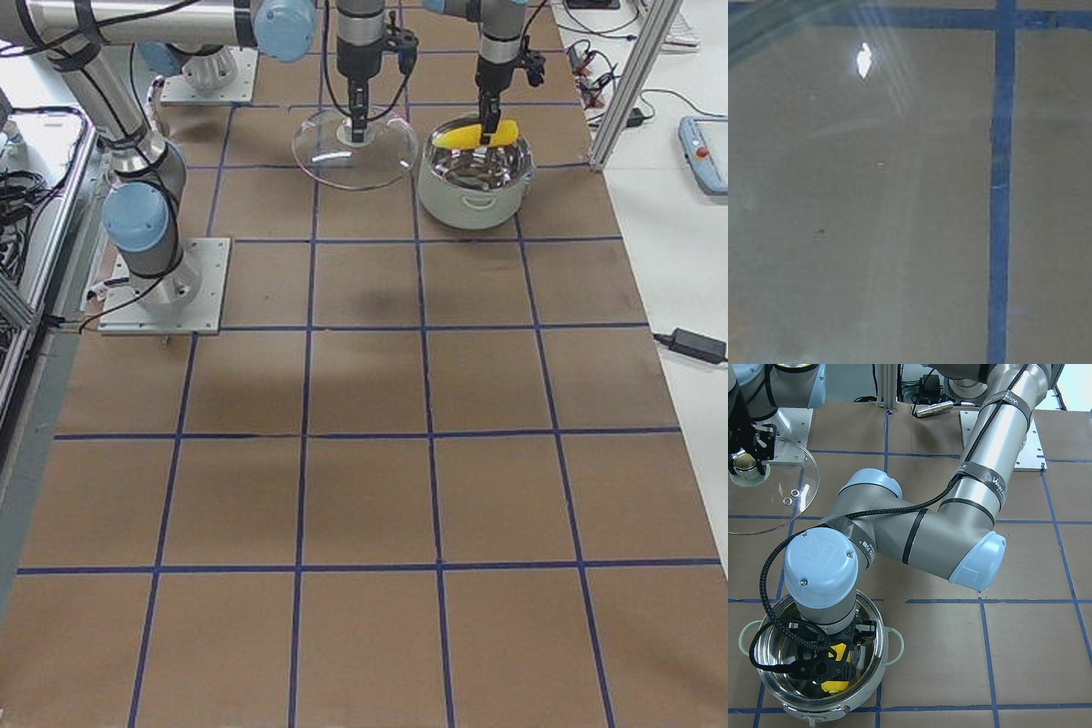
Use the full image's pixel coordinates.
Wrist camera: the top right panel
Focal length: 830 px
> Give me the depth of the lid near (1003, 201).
433mm
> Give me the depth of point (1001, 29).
426mm
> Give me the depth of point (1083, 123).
427mm
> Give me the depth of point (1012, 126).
429mm
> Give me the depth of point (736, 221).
408mm
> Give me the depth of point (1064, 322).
435mm
